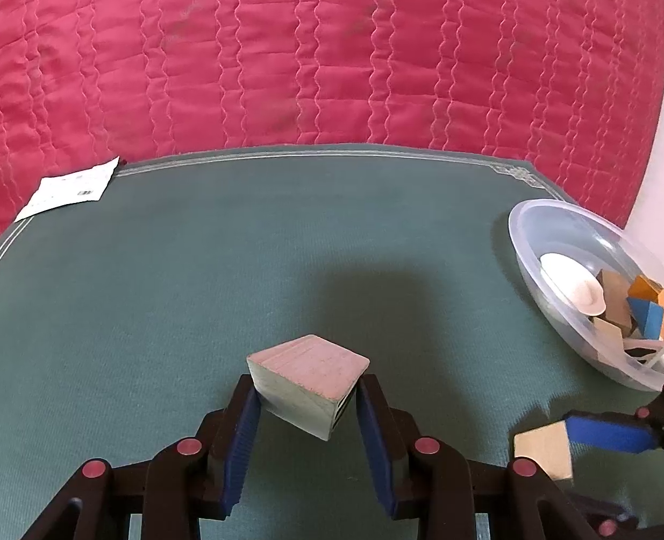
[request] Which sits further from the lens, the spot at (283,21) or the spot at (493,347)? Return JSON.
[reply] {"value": "spot at (283,21)"}
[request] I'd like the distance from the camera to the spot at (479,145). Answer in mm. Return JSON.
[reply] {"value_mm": 475}
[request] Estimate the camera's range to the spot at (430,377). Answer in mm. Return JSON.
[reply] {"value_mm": 165}
